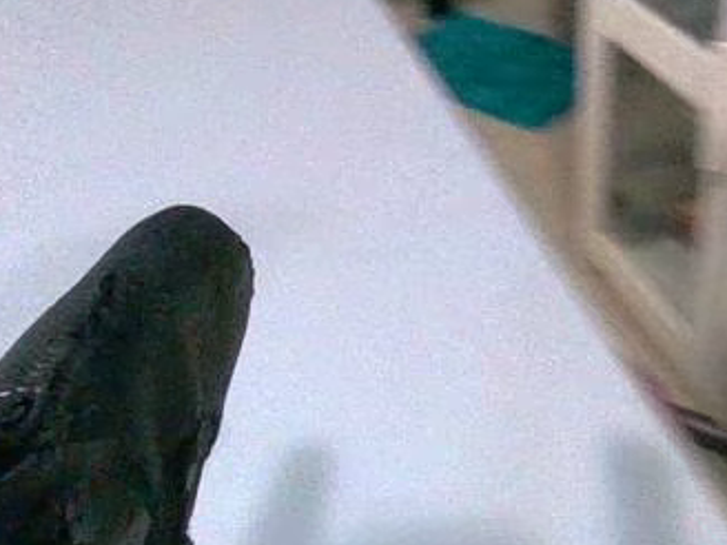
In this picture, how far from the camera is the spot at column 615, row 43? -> 40.3 inches
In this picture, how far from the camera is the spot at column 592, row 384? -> 11.4 inches
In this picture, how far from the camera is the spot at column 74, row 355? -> 2.9 inches
